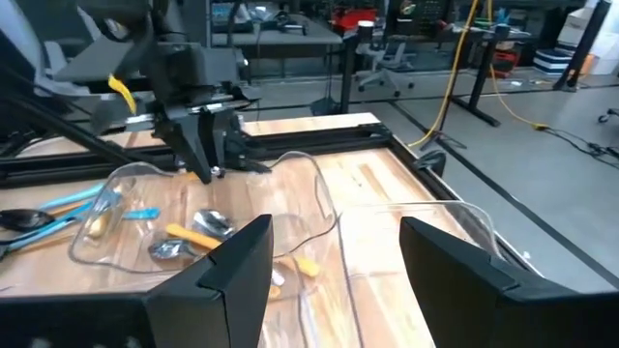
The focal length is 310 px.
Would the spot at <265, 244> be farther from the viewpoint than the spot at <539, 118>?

no

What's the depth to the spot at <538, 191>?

2.00 m

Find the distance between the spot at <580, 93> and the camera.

3.65 m

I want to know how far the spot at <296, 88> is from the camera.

3.31 m

